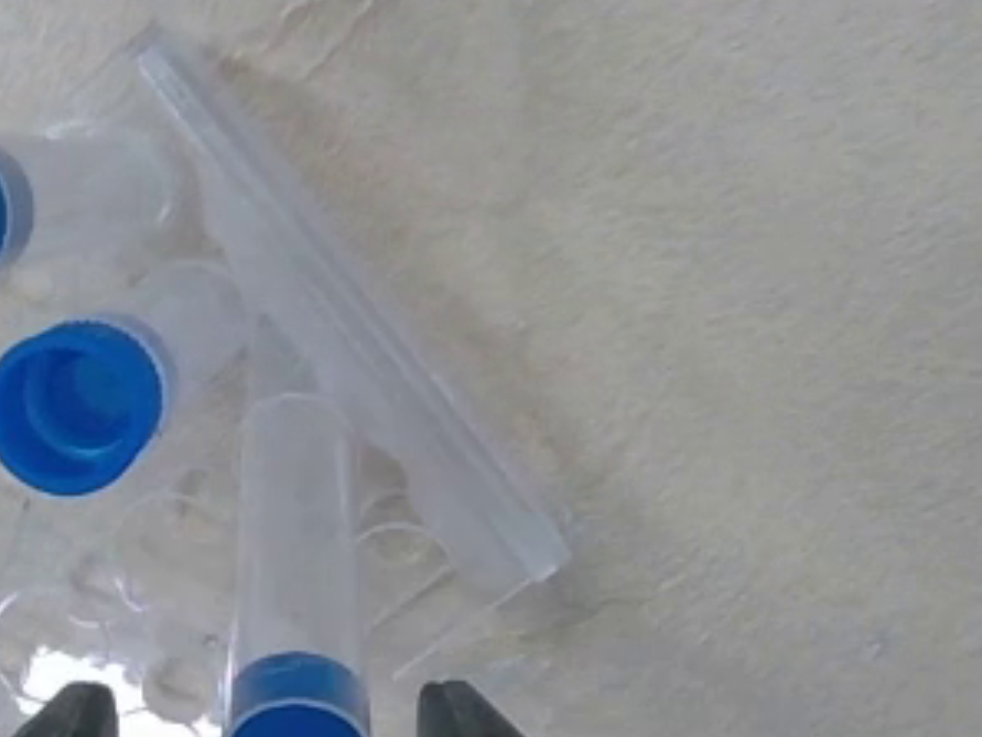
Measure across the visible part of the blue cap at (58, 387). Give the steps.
Actual span ≈ 1.5 cm
Edge pixels: (15, 344), (132, 461)
Apparent span = √((132 − 15)² + (461 − 344)²) = 165 px
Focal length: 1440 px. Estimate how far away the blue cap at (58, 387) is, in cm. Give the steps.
Distance from the camera = focal length × actual span ÷ apparent span = 1440 × 1.5 ÷ 165 = 13.1 cm
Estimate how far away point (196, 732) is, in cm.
21.0
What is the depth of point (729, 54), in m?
0.18
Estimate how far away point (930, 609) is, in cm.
19.9
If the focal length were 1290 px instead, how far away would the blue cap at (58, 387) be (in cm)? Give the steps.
Distance from the camera = focal length × actual span ÷ apparent span = 1290 × 1.5 ÷ 165 = 11.7 cm
